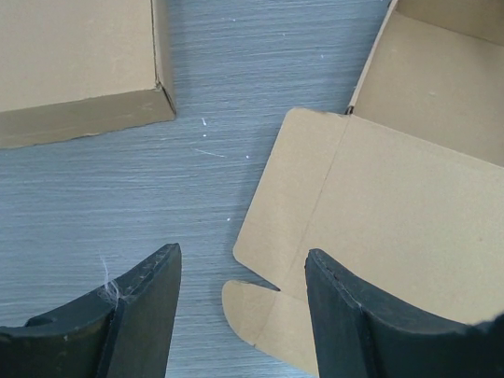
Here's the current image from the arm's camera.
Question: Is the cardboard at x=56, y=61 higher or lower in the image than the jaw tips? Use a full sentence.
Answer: The cardboard at x=56, y=61 is higher in the image.

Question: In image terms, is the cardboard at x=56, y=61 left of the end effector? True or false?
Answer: true

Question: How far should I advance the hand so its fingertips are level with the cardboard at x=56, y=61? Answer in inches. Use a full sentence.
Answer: Projected onto the approach axis, the distance from the fingertips to the cardboard at x=56, y=61 comes to 10.9 in.

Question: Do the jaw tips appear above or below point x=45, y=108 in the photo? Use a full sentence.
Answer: The jaw tips appear below point x=45, y=108 in the photo.

